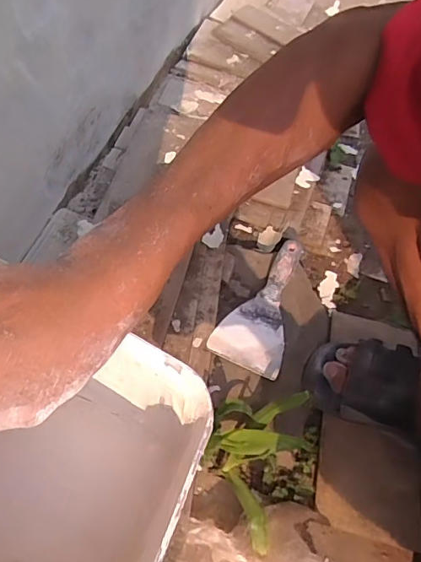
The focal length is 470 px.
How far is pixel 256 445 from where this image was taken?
52.2 cm

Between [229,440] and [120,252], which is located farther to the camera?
[229,440]

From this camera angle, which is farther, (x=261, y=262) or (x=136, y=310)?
(x=261, y=262)

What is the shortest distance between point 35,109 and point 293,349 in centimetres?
45.5

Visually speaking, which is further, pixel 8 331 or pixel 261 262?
pixel 261 262

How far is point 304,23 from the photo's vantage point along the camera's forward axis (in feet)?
3.543

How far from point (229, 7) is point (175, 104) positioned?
0.362 metres

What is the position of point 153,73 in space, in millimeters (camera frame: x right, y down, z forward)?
(-111, -399, 889)

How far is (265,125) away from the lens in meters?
0.262

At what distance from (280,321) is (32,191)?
0.379 m

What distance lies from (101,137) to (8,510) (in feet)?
2.026

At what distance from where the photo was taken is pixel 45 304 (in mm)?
211

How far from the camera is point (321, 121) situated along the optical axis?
272 millimetres

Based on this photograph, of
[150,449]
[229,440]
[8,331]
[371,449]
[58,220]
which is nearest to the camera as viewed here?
[8,331]

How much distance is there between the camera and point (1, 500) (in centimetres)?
27.5

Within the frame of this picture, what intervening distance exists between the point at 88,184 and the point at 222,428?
1.442 ft

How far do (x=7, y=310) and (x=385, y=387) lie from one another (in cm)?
52.1

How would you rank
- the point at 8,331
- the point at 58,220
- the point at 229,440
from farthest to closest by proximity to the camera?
the point at 58,220
the point at 229,440
the point at 8,331

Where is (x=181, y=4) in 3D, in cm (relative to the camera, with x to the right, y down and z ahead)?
(-5.9, -56.7, 94.1)

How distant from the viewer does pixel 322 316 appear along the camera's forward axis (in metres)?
0.724

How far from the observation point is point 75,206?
739 mm

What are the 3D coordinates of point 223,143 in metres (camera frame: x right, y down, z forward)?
(0.007, -0.074, 0.250)

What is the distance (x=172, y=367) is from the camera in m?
0.269
